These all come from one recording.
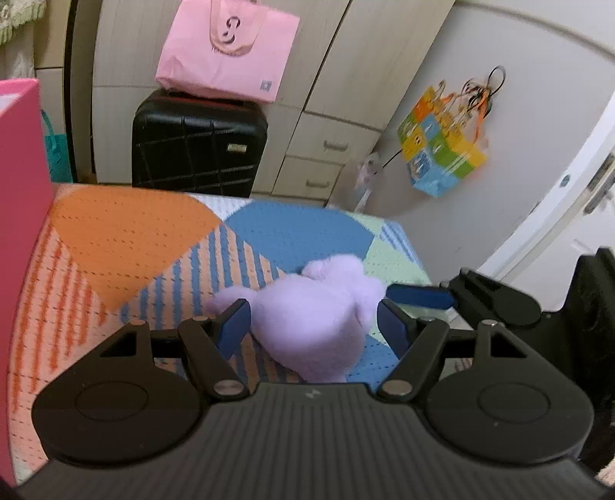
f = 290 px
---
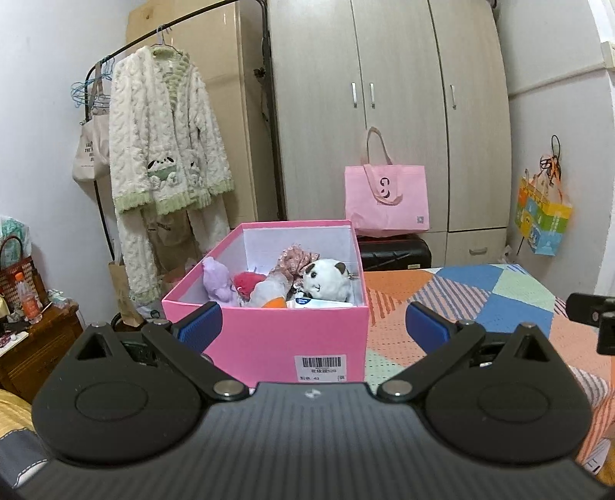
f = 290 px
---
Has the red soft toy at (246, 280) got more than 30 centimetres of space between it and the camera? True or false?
True.

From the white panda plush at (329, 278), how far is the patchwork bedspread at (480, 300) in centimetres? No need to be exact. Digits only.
26

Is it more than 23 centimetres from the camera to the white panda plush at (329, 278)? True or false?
True.

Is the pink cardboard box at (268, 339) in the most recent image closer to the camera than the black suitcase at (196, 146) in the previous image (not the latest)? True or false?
True.

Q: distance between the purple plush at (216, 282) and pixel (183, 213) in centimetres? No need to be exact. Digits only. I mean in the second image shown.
110

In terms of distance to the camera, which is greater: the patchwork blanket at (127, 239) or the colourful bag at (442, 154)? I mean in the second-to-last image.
colourful bag

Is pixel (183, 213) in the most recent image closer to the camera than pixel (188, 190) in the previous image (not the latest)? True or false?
False.

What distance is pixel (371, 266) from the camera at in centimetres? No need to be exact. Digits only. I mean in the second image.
101

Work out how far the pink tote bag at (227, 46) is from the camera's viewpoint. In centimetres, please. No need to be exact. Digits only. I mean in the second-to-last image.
57

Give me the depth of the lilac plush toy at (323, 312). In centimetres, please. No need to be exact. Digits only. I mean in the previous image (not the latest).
17

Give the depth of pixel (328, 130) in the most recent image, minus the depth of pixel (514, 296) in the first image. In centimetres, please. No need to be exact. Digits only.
91

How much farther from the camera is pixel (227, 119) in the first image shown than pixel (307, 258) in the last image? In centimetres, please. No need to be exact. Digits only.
17

